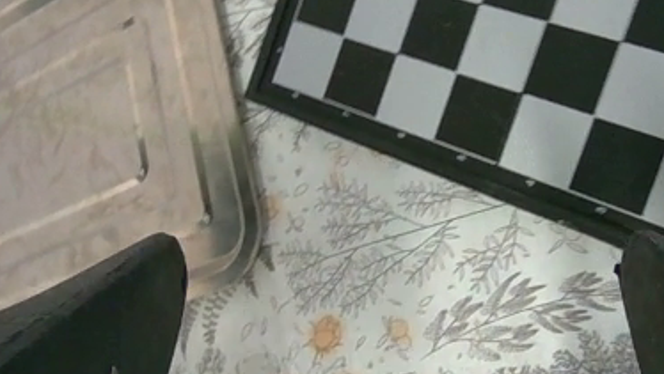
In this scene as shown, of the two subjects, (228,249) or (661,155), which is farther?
(228,249)

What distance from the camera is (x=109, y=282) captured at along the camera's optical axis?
0.12 m

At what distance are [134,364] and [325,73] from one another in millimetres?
305

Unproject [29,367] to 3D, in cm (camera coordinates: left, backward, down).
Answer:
(3.5, -9.4, 2.1)

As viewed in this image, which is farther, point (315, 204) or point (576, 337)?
point (315, 204)

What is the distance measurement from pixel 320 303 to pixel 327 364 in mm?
33

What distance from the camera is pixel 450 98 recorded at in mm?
376

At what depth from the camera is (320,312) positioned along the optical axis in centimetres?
43.4

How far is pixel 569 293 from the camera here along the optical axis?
35.9 centimetres

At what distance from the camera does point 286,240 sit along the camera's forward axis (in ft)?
1.47

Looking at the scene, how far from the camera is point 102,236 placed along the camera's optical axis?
52.8cm

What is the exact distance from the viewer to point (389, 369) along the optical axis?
0.41 metres

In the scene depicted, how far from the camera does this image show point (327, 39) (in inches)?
16.43

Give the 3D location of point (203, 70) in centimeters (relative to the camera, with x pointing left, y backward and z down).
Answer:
(7.9, -48.9, -7.4)

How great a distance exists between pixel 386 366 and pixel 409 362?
1.4cm

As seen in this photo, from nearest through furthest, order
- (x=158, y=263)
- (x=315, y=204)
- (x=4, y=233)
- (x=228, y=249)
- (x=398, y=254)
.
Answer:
(x=158, y=263) < (x=398, y=254) < (x=315, y=204) < (x=228, y=249) < (x=4, y=233)

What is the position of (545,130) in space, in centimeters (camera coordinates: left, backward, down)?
(-10.0, -34.9, -2.6)

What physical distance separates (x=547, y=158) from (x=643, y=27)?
0.238 feet

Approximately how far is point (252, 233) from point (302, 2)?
0.447 ft

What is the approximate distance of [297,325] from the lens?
1.447 feet

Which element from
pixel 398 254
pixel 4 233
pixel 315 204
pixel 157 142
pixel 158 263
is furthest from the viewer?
pixel 4 233

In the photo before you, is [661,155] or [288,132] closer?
[661,155]

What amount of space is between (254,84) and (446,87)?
4.70 inches
